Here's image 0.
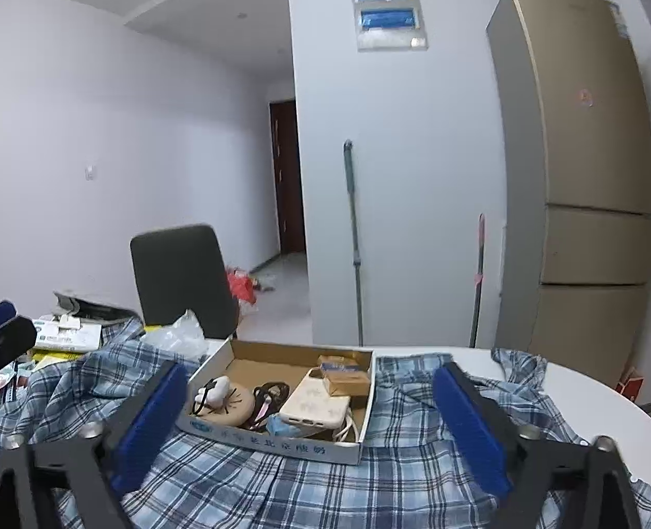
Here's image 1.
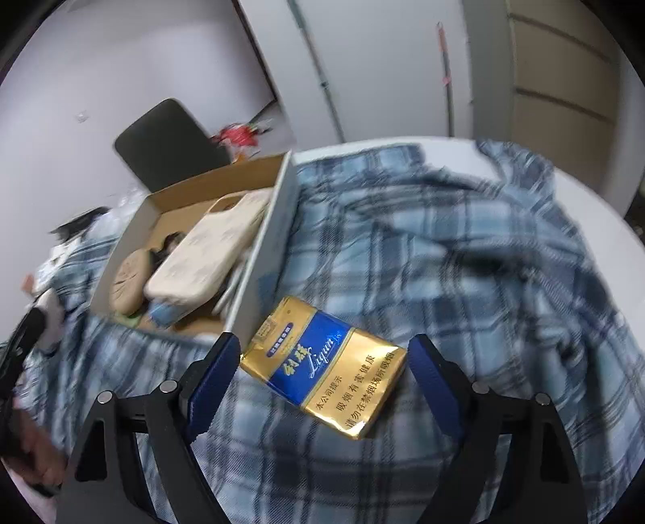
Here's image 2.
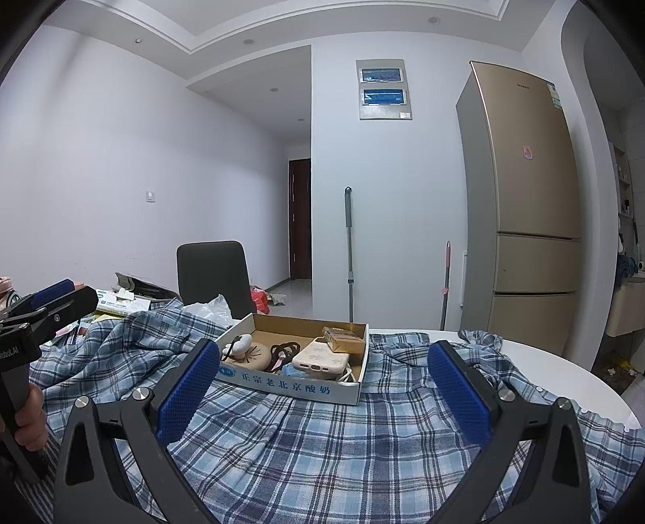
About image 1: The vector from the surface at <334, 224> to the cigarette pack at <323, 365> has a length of 12 cm.
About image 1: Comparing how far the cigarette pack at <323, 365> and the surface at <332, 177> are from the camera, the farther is the surface at <332, 177>.
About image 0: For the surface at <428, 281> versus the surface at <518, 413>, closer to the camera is the surface at <518, 413>.
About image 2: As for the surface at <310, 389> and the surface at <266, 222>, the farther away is the surface at <266, 222>.
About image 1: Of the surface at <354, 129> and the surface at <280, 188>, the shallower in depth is the surface at <280, 188>.
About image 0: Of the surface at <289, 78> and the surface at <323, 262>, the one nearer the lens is the surface at <323, 262>.
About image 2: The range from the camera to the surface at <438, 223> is 131 cm.
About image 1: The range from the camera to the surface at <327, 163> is 27 cm.
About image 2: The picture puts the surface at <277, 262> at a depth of 396 cm.
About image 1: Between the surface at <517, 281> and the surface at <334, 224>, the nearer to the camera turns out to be the surface at <517, 281>.
